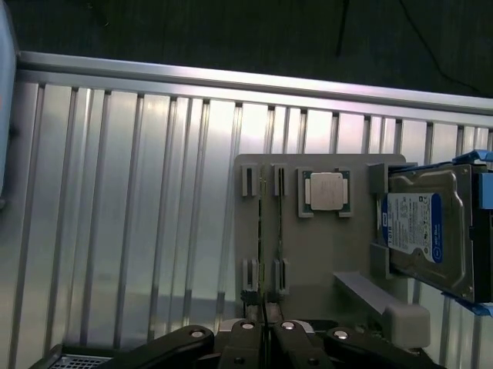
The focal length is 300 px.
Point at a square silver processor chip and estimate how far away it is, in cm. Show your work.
Pixel: (326, 184)
Edges: (327, 173), (327, 210)
Apparent span = 210 − 173 = 37 px
Physical span ≈ 4.2 cm
Distance from the camera = focal length × physical span / apparent span = 300 × 4.2 / 37 = 34.1 cm
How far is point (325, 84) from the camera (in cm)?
37.0
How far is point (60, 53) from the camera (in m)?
1.200
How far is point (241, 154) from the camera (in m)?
0.364
